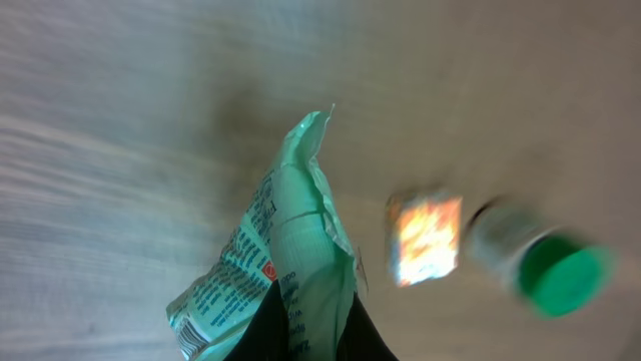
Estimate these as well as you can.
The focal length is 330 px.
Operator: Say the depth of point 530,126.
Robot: Around 301 millimeters
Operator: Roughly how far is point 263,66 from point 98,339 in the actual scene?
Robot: Around 254 millimeters
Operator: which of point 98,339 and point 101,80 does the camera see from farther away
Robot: Point 98,339
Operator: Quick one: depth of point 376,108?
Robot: Around 254 millimeters
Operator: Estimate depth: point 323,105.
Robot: Around 242 millimeters
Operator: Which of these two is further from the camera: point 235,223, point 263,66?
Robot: Point 235,223
